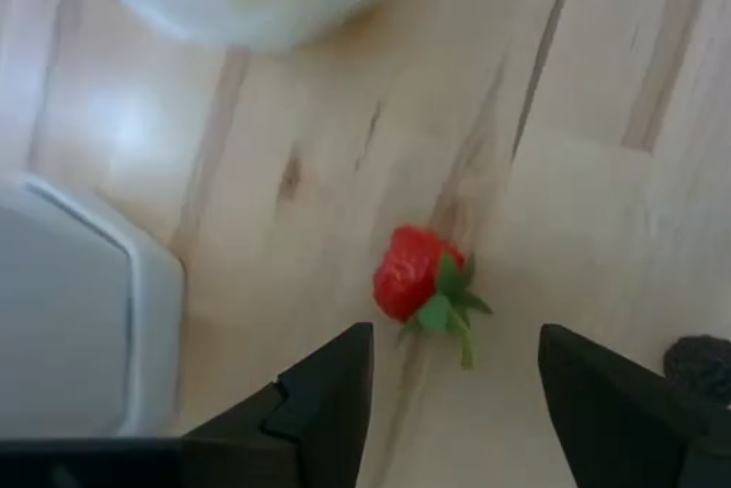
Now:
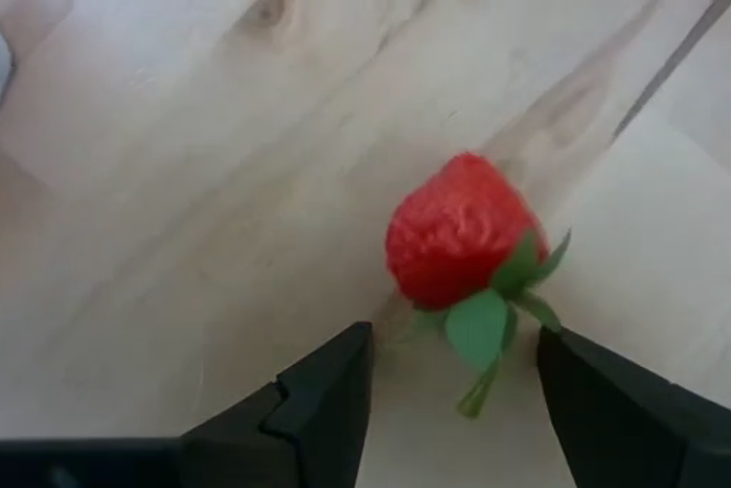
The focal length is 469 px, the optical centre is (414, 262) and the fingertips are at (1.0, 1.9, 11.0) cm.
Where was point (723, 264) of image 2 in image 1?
[619, 204]
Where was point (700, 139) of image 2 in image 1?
[569, 130]
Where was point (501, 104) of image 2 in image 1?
[436, 169]
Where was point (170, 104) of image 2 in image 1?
[264, 254]
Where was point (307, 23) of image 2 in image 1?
[313, 173]
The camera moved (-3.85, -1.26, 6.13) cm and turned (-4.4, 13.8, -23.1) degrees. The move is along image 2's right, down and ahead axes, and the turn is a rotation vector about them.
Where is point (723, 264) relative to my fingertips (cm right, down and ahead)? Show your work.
Match in image 1: (619, 204)
Lens distortion: small
With the camera's turn undone = (619, 204) rotated by (4.4, -13.8, 23.1) degrees = (511, 232)
Shift in x = 511 − 723 = -212 px
Pixels from centre = 511 − 414 = 97 px
Depth = (focal length × move right − pixels from centre × move ahead) ÷ shift = (469 × (-3.85) − 97 × 6.13) ÷ (-212) = (-1805.65 − 594.61) ÷ (-212) = -2400.26 ÷ (-212) = 11.3 cm
Right of the camera = (x − centre x) × depth ÷ focal length = (723 − 414) × 11.3 ÷ 469 = 7.4 cm
Down from the camera = (y − centre y) × depth ÷ focal length = (264 − 262) × 11.3 ÷ 469 = 0.0 cm
From the fingertips = (right, down, depth) − fingertips = (7.4, 0.0, 11.3) − (1.0, 1.9, 11.0) = (6.4, -1.9, 0.3) cm
Between the fingers? no
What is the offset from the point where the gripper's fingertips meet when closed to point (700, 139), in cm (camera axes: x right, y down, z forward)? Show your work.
Match in image 1: (569, 130)
Lens distortion: small
With the camera's turn undone = (569, 130) rotated by (4.4, -13.8, 23.1) degrees = (499, 148)
Shift in x = 499 − 700 = -201 px
Pixels from centre = 499 − 414 = 85 px
Depth = (focal length × move right − pixels from centre × move ahead) ÷ shift = (469 × (-3.85) − 85 × 6.13) ÷ (-201) = (-1805.65 − 521.05) ÷ (-201) = -2326.7 ÷ (-201) = 11.6 cm
Right of the camera = (x − centre x) × depth ÷ focal length = (700 − 414) × 11.6 ÷ 469 = 7.1 cm
Down from the camera = (y − centre y) × depth ÷ focal length = (139 − 262) × 11.6 ÷ 469 = -3.0 cm
From the fingertips = (right, down, depth) − fingertips = (7.1, -3.0, 11.6) − (1.0, 1.9, 11.0) = (6.1, -4.9, 0.6) cm
Between the fingers? no
